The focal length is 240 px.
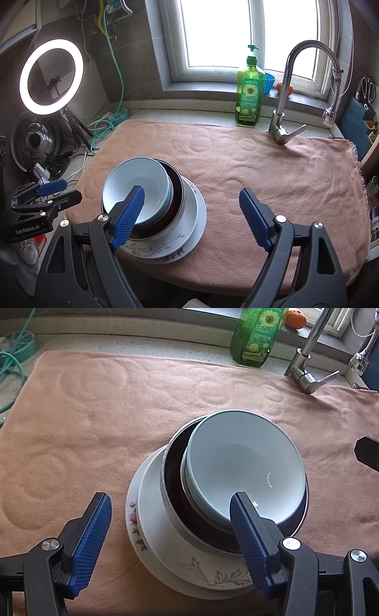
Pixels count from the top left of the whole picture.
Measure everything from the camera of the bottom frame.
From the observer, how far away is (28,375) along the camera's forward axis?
382 millimetres

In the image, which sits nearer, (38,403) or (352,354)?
(38,403)

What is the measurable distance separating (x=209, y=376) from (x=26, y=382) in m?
0.328

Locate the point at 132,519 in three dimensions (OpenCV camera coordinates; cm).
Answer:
(-5.8, 6.0, 24.3)

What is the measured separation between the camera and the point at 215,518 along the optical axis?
0.166m

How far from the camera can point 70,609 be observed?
0.649 feet

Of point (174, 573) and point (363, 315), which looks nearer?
point (174, 573)

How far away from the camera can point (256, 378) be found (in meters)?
0.472

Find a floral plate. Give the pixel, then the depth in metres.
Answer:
(211, 576), 0.219 metres

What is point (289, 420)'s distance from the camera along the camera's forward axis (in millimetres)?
421

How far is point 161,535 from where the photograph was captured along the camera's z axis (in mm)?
224

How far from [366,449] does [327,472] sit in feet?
0.897

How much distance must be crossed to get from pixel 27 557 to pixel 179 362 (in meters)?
0.439

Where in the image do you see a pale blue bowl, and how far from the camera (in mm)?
[245, 466], 217 mm

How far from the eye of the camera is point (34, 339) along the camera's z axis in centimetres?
40.6

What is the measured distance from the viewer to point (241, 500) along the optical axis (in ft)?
0.364

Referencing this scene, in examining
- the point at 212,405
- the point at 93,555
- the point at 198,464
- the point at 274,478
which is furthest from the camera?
the point at 212,405

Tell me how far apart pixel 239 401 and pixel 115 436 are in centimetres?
22.3

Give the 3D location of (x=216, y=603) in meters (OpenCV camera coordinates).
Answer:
(0.033, 0.160, 0.239)
